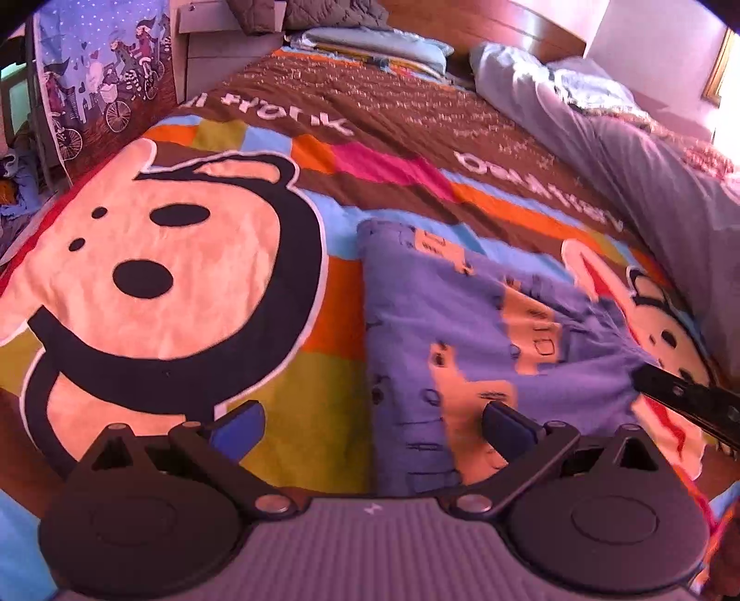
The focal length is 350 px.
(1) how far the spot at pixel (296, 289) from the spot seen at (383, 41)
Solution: 52.3 inches
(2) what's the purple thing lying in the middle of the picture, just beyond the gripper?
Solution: it's a folded piece of purple cloth with orange patterns, maybe a garment.
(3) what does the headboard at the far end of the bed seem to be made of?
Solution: brown wood, by the look of it
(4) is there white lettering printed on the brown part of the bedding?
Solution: yes, there's white lettering printed across the brown part.
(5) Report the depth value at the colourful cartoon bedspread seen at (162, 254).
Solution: 7.4 inches
